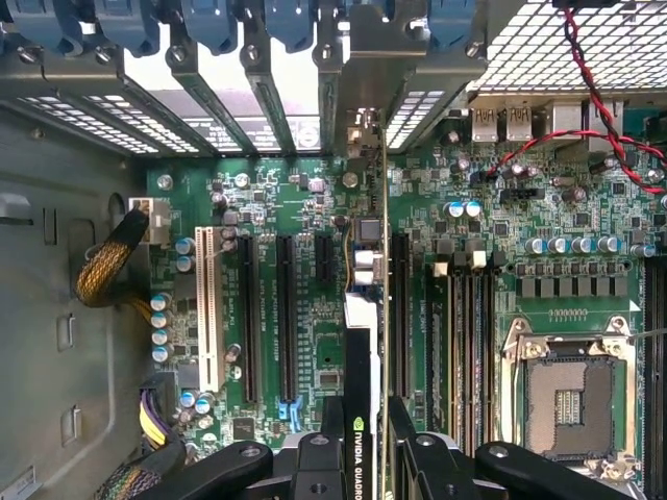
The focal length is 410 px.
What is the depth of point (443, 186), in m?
0.225
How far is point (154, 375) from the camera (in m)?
0.222
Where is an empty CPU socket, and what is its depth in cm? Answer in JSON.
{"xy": [567, 402], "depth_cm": 22.8}
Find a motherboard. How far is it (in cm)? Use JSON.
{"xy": [521, 208], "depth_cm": 22.6}
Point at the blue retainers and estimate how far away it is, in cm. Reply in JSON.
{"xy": [208, 22], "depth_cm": 10.0}
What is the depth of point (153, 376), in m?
0.221
